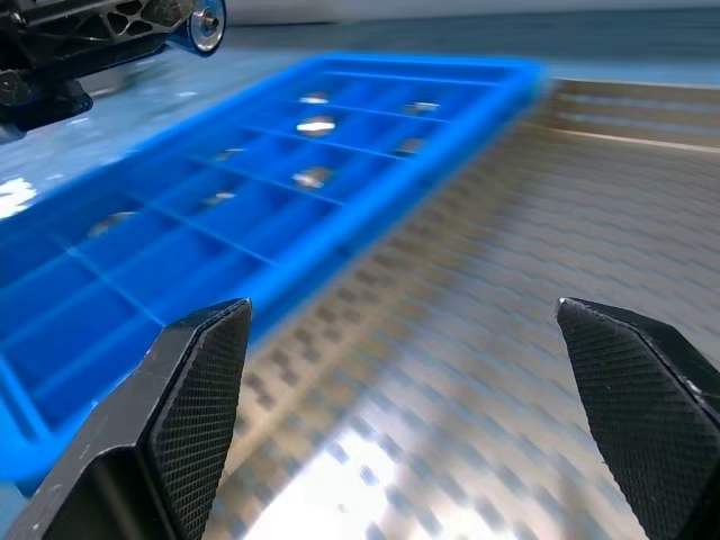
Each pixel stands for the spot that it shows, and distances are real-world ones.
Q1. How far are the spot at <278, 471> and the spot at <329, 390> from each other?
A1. 4.5 centimeters

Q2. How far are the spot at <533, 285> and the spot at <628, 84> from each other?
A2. 18.3 centimeters

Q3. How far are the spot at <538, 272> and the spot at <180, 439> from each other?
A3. 23.7 centimeters

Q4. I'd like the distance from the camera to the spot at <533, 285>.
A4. 25.3 centimeters

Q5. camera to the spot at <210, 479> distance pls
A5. 7.5 centimeters

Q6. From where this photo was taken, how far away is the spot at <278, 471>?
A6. 19.6 centimeters

